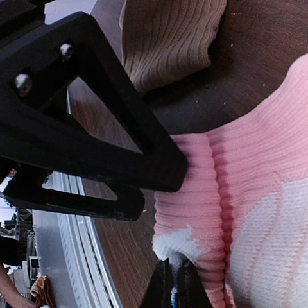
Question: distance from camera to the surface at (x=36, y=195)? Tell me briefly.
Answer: The distance from the camera to the surface at (x=36, y=195) is 103 mm.

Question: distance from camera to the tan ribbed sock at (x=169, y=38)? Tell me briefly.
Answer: The distance from the camera to the tan ribbed sock at (x=169, y=38) is 122 mm.

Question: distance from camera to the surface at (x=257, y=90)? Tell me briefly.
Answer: The distance from the camera to the surface at (x=257, y=90) is 81 mm.

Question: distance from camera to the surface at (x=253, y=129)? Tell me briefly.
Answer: The distance from the camera to the surface at (x=253, y=129) is 77 mm.

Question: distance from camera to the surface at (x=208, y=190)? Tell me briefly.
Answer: The distance from the camera to the surface at (x=208, y=190) is 83 mm.

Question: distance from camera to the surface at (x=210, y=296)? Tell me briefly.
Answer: The distance from the camera to the surface at (x=210, y=296) is 73 mm.

